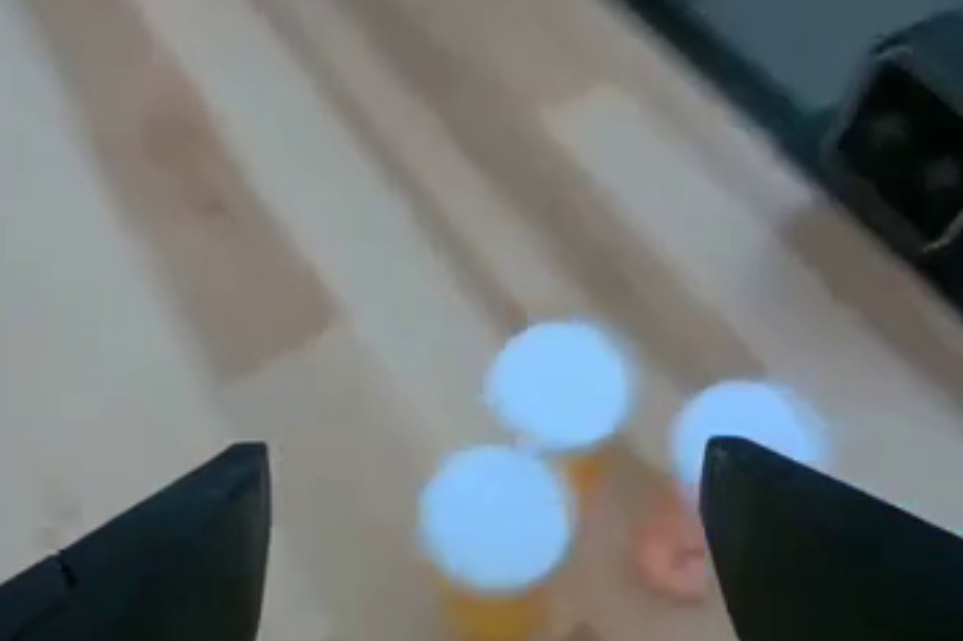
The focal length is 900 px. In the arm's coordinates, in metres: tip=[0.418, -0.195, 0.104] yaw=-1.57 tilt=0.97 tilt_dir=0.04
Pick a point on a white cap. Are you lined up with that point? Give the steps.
White cap: pixel (495, 500)
Spot straight below the gripper: (482, 618)
Offset right in the picture ≈ 0.004 m
Offset up in the picture ≈ 0.018 m
Picture right, in the arm's axes = (cos(yaw), sin(yaw)) = (cos(-1.57), sin(-1.57)) = (0.001, -1.000)
Picture up, in the arm's axes = (-sin(yaw), cos(yaw)) = (1.000, 0.001)
Move = offset right × picture right + offset up × picture up = 0.004 × (0.001, -1.000) + 0.018 × (1.000, 0.001) = (0.018, -0.004) m
New position = tip + move = (0.418, -0.195) + (0.018, -0.004) = (0.436, -0.199) m
Length of the move = √(0.018² + (-0.004)²) = 0.018 m
Lined up (within 0.02 m)? 0.018 < 0.02, so yes
